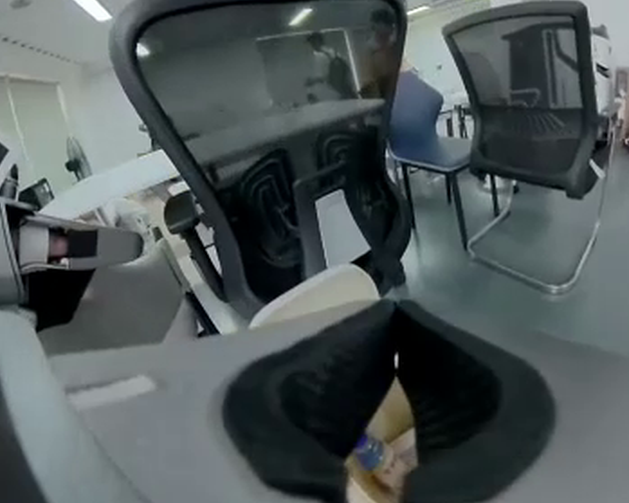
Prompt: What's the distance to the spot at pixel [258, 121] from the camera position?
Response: 43.7 centimeters.

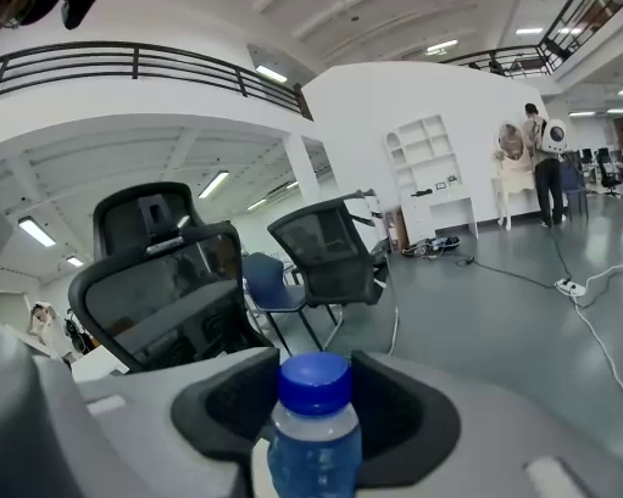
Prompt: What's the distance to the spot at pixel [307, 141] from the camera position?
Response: 315.9 centimeters.

